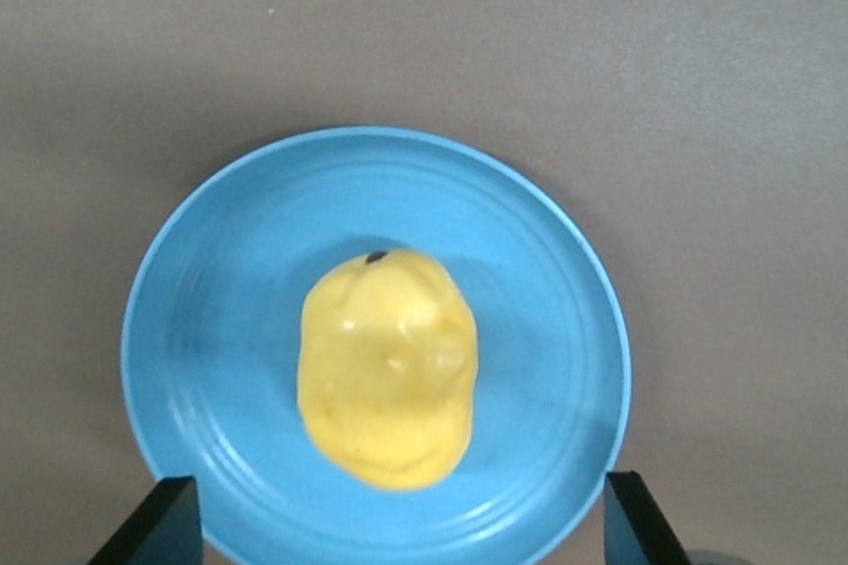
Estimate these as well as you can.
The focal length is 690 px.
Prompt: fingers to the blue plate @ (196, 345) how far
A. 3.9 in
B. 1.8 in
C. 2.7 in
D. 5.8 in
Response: D.

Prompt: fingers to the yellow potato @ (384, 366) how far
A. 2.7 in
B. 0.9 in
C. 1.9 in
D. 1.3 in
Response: A.

